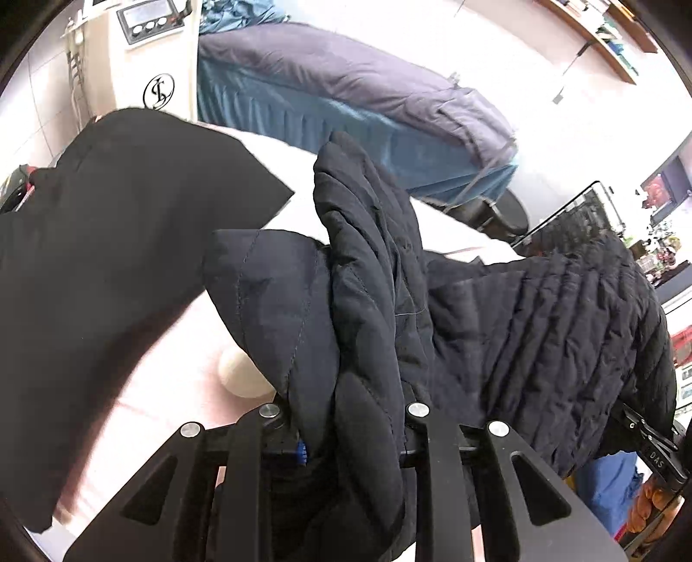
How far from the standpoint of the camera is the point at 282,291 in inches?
3.53

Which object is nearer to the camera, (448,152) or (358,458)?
(358,458)

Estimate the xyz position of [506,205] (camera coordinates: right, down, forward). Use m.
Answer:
(0.745, -0.381, 1.009)

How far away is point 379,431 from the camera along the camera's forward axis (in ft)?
0.22

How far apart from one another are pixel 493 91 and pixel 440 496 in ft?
4.94

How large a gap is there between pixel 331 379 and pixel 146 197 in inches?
9.81

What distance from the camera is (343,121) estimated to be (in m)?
0.80

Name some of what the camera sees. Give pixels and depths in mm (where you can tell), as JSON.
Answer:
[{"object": "pale pink bed", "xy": [181, 354], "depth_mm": 242}, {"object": "black garment", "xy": [94, 242]}, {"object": "dark navy quilted puffer jacket", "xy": [540, 329]}]

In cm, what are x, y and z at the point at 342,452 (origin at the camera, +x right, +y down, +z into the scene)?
(-0.1, 4.9, 6.8)

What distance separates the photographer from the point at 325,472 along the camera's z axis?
0.236 ft

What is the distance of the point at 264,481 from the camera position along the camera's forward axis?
49 mm

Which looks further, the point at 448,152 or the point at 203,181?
the point at 448,152

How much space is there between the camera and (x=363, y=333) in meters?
0.09

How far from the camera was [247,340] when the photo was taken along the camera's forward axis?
86 millimetres

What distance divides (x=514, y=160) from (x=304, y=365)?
0.97 metres

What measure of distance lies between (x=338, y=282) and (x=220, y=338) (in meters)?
0.22

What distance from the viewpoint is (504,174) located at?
2.463 ft

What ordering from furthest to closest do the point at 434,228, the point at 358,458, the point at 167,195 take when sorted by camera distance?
the point at 434,228 → the point at 167,195 → the point at 358,458
